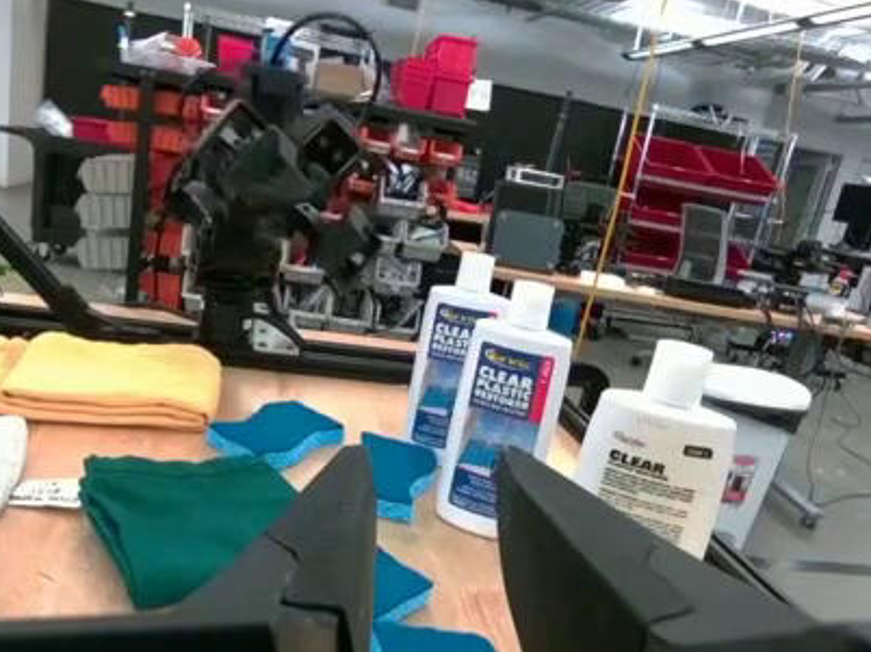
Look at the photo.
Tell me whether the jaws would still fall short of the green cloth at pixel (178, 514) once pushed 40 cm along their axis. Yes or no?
no
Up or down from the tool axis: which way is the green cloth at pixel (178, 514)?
down
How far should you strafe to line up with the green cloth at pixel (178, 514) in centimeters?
12.7 cm to the left
